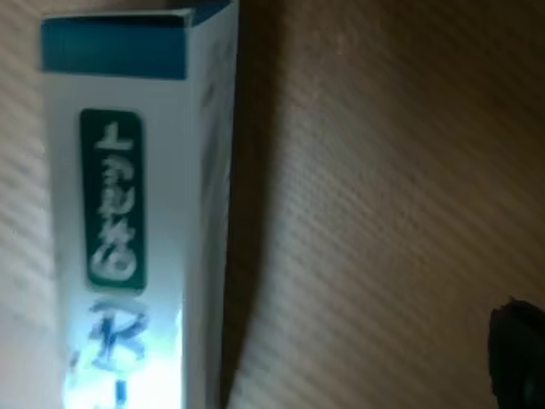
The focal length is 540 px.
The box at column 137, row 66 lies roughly five centimetres from the fingertips.
